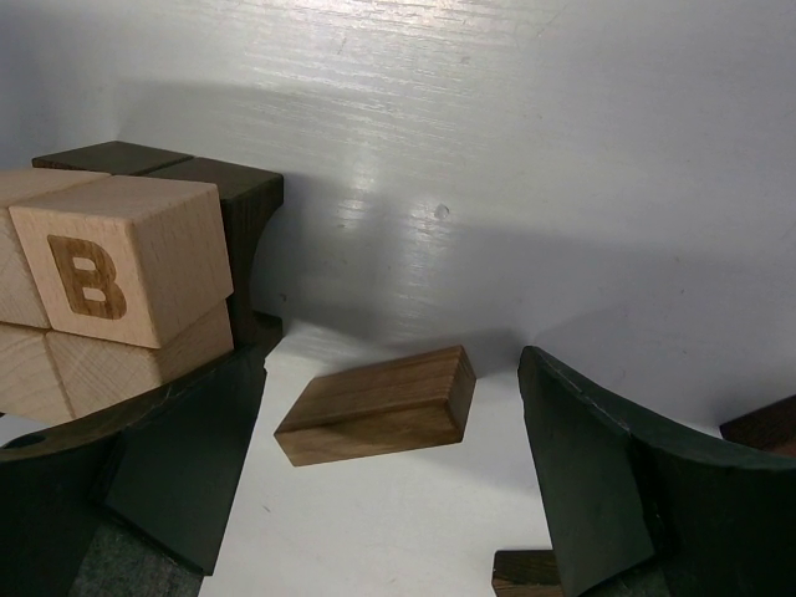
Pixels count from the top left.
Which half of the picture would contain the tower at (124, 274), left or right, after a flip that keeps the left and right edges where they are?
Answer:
Left
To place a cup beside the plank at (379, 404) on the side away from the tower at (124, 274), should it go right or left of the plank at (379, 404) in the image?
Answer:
Right
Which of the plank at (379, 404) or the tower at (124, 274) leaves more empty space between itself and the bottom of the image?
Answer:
The tower
